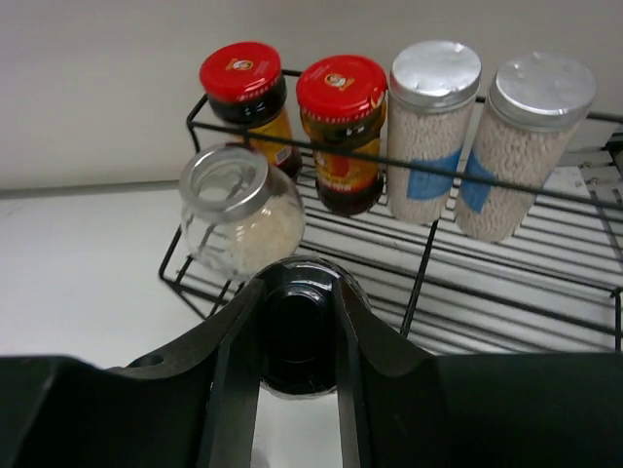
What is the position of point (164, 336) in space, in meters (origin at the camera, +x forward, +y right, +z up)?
(0.491, -0.192, -0.128)

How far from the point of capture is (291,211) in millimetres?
311

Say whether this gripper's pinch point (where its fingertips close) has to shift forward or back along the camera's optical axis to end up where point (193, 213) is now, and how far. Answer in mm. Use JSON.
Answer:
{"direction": "forward", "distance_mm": 132}

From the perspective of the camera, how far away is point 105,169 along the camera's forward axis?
0.616m

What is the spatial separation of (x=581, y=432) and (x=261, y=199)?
0.260m

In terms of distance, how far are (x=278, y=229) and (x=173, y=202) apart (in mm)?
363

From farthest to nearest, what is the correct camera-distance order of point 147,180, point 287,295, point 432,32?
1. point 147,180
2. point 432,32
3. point 287,295

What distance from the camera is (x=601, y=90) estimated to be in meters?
0.486

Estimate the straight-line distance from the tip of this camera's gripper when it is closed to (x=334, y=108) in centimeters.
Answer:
15.0

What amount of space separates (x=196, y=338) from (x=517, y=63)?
0.815ft

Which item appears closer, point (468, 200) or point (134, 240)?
point (468, 200)

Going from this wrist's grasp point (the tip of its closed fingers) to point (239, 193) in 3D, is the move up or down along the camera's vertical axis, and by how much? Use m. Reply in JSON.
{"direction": "up", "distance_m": 0.050}

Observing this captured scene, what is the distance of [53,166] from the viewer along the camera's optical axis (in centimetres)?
61.0

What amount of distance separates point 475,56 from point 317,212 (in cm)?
34.0

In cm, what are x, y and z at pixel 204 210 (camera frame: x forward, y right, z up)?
(27.5, -7.8, 1.9)

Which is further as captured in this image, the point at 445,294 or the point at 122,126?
the point at 122,126

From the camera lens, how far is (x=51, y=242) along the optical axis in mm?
596

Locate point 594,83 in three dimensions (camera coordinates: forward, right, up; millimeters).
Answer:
(222, 164, 89)

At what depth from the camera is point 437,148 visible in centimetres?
27.0

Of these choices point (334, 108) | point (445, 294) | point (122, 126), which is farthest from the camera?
point (122, 126)

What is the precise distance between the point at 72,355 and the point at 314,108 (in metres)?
0.457

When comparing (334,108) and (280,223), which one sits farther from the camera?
(280,223)

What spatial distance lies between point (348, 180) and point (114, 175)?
47.4 cm

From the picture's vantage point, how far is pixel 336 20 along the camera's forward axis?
413mm

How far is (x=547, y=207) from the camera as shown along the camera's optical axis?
487mm

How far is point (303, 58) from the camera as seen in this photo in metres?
0.452

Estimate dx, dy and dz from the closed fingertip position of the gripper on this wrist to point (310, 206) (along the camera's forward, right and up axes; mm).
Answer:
(417, 0, 64)
